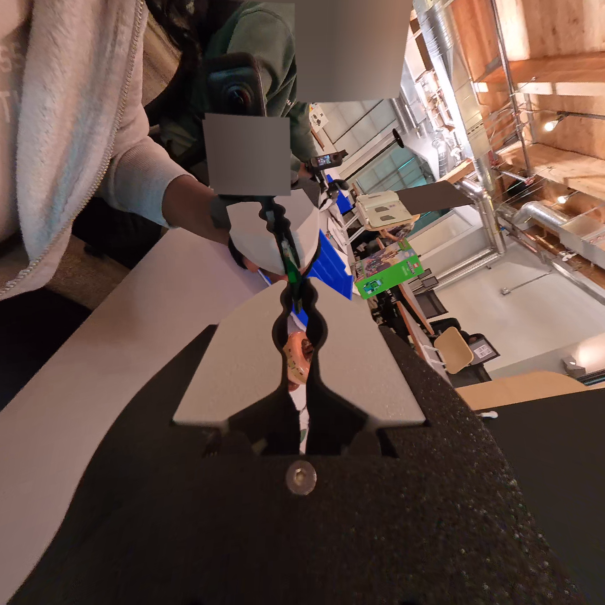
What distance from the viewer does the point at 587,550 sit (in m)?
0.284

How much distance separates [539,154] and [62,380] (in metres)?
5.714

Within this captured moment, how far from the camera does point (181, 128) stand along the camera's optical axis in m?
0.818

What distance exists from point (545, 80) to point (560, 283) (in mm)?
3183

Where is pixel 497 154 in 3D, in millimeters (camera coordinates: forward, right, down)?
(4510, 3469, -2623)

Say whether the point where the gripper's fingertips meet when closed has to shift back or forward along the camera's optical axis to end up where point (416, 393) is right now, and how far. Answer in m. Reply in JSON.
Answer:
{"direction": "back", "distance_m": 0.073}

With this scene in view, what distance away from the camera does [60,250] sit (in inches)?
6.87

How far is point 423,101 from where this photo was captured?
4957mm

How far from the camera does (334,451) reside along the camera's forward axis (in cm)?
35.0

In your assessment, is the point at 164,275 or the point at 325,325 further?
the point at 164,275

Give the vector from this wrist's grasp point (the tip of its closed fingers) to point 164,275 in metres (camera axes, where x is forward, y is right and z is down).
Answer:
(0.183, -0.176, -0.024)

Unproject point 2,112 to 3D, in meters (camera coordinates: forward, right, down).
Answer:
(0.139, -0.164, -0.104)

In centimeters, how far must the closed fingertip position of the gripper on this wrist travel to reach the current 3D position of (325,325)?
5.4

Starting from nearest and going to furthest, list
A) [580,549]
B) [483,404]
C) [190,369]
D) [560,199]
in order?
[190,369] → [580,549] → [483,404] → [560,199]

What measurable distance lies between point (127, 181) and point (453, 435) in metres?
0.391

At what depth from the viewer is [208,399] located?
0.223 ft

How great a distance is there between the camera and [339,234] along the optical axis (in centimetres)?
132.6

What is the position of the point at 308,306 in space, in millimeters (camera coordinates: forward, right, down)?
(125, 3, 2)

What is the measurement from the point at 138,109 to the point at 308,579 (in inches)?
15.95

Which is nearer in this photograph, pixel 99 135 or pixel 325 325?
pixel 325 325

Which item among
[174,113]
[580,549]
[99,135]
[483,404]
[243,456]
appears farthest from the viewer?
[174,113]

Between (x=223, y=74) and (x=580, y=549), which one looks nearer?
(x=223, y=74)

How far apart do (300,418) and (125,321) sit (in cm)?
27.5

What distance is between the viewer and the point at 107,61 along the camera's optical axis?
0.519 ft

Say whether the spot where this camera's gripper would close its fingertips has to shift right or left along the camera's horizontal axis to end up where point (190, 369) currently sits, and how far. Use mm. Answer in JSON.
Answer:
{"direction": "left", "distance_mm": 32}

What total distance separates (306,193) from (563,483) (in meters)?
0.477

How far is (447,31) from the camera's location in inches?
126.58
